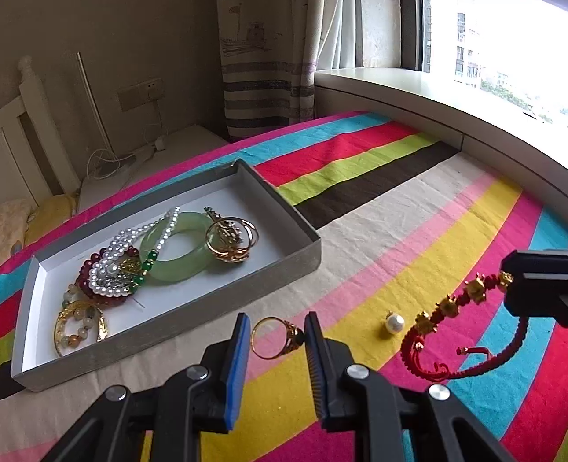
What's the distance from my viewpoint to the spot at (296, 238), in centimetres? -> 23 cm
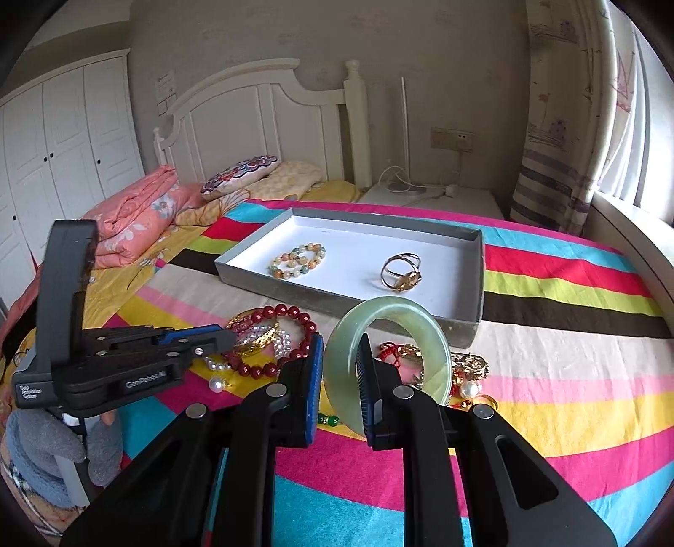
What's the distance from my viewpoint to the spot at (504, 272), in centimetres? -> 27 cm
